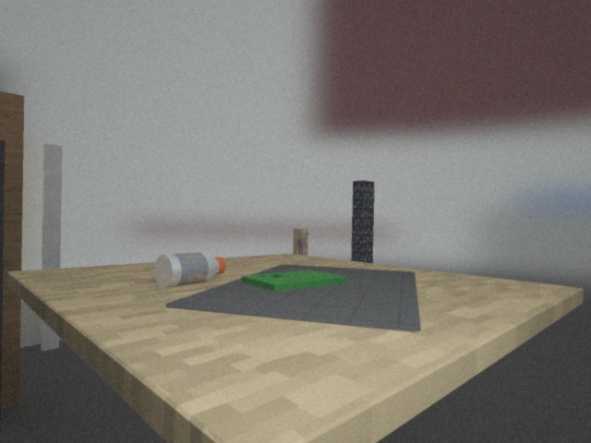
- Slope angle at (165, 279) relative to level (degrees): 89
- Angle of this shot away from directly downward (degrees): 90
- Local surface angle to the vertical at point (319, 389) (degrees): 90
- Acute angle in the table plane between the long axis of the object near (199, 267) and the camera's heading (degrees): 40
